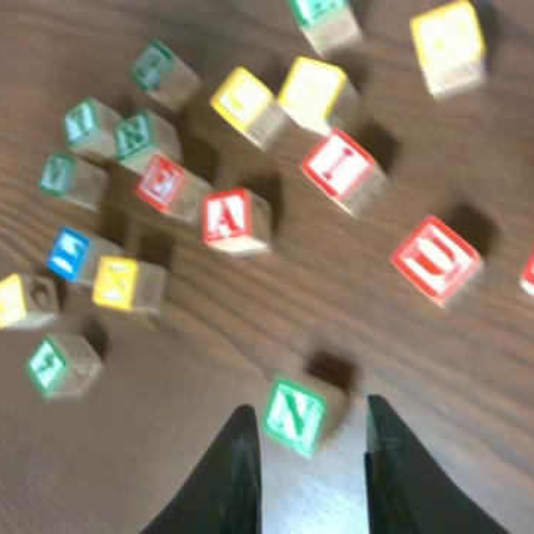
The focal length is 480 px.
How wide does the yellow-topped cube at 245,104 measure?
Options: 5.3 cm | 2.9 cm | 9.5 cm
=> 2.9 cm
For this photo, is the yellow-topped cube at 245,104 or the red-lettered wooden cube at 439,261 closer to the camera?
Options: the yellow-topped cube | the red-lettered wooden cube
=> the red-lettered wooden cube
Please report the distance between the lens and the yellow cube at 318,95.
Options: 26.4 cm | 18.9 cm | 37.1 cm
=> 26.4 cm
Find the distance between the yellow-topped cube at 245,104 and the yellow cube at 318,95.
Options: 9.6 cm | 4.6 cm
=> 4.6 cm
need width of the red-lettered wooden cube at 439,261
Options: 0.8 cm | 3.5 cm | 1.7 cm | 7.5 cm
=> 3.5 cm
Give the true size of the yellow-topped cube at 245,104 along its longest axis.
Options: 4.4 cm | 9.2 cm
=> 4.4 cm
